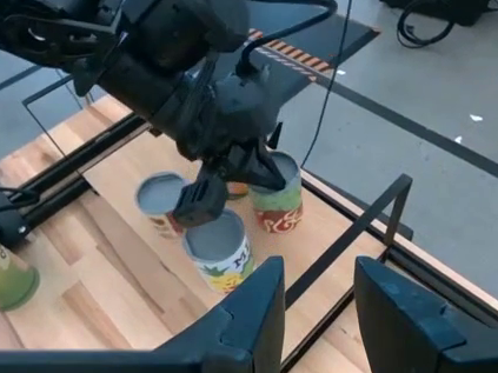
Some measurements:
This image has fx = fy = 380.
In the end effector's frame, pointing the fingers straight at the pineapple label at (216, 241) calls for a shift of 8 cm to the left and 12 cm down.
